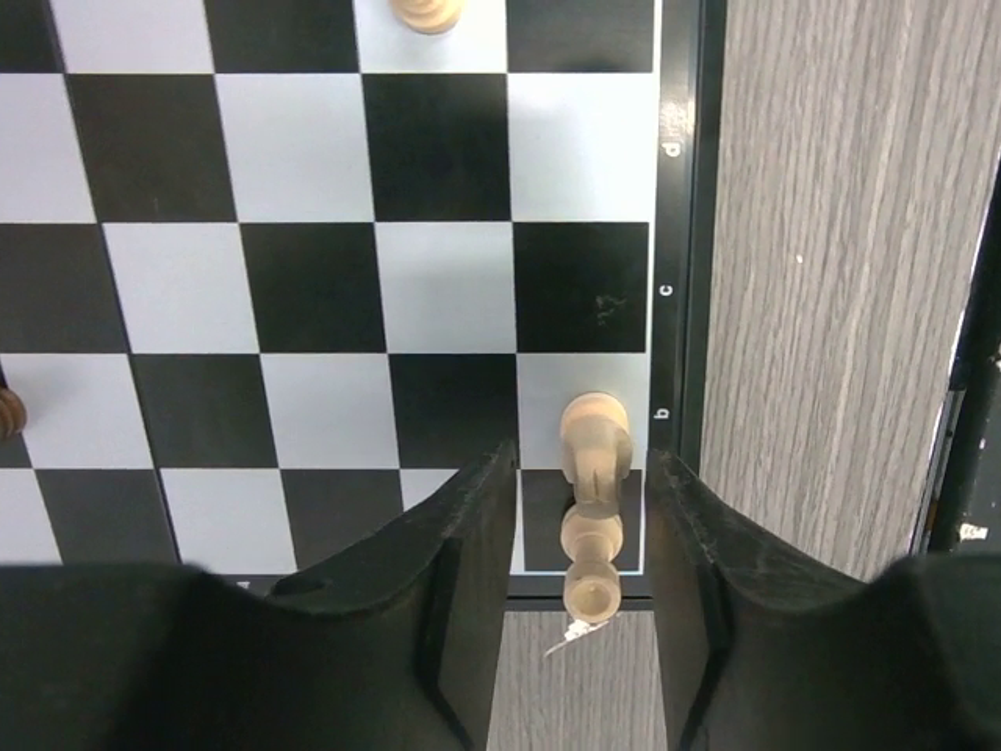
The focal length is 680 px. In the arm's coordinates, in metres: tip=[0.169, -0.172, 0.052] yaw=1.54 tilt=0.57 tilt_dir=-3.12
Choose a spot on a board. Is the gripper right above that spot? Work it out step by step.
Board: pixel (310, 226)
Going straight down, the gripper lands at: (575, 459)
Offset right in the image ≈ -0.063 m
Offset up in the image ≈ 0.049 m
Image right, in the arm's axes = (cos(yaw), sin(yaw)) = (cos(1.54), sin(1.54)) = (0.031, 1.000)
Image up, in the arm's axes = (-sin(yaw), cos(yaw)) = (-1.000, 0.031)
Move = offset right × image right + offset up × image up = -0.063 × (0.031, 1.000) + 0.049 × (-1.000, 0.031) = (-0.051, -0.061) m
New position = tip + move = (0.169, -0.172) + (-0.051, -0.061) = (0.118, -0.233) m
Length of the move = √((-0.051)² + (-0.061)²) = 0.080 m
Lined up (within 0.02 m)? 0.080 ≥ 0.02, so no
